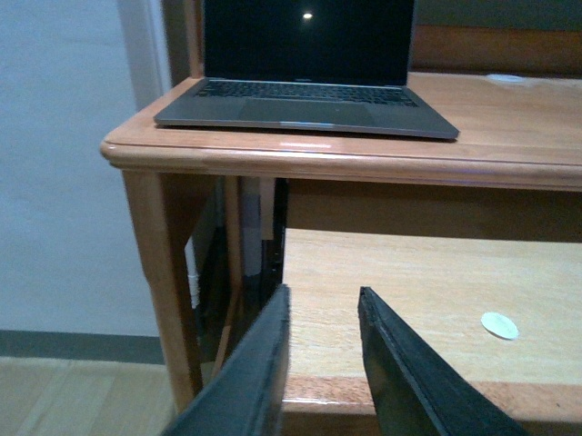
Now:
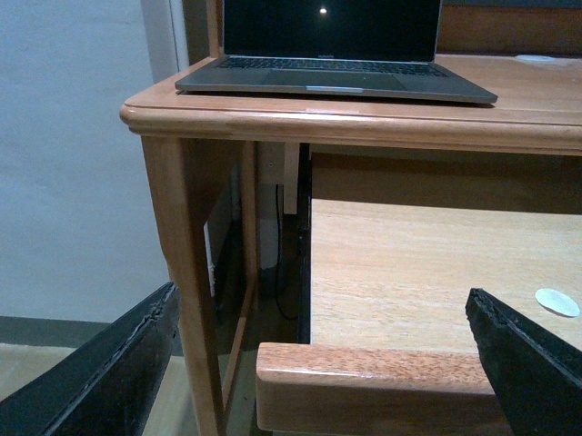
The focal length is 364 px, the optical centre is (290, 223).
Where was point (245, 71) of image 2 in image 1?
[223, 100]
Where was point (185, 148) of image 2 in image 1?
[164, 179]
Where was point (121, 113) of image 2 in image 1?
[101, 150]
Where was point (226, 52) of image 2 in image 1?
[207, 74]
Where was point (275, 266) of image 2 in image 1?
[258, 274]
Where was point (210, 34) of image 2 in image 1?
[191, 55]
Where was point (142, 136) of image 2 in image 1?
[122, 171]
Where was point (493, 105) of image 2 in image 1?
[456, 140]
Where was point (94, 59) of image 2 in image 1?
[76, 79]
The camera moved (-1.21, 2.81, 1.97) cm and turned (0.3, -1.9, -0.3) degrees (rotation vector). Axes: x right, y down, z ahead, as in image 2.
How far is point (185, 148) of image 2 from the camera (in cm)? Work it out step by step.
Same point in image 1: (164, 179)
Lens distortion: small
Corrected for the turn = (164, 179) rotated by (-0.3, 1.9, 0.3) degrees = (178, 181)
Disparity in y = 181 − 148 = 33 px
Pixels from centre = 181 − 223 = -42 px
Depth = (focal length × move down − pixels from centre × move ahead) / disparity = (364 × 2.81 − (-42) × 1.97) / 33 = (1022.84 − (-82.74)) / 33 = 1105.58 / 33 = 33.5 cm
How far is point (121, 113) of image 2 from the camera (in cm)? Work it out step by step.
Same point in image 1: (101, 150)
Lens distortion: small
Corrected for the turn = (101, 150) rotated by (-0.3, 1.9, 0.3) degrees = (117, 152)
Disparity in y = 152 − 113 = 39 px
Pixels from centre = 152 − 223 = -71 px
Depth = (focal length × move down − pixels from centre × move ahead) / disparity = (364 × 2.81 − (-71) × 1.97) / 39 = (1022.84 − (-139.87)) / 39 = 1162.71 / 39 = 29.8 cm
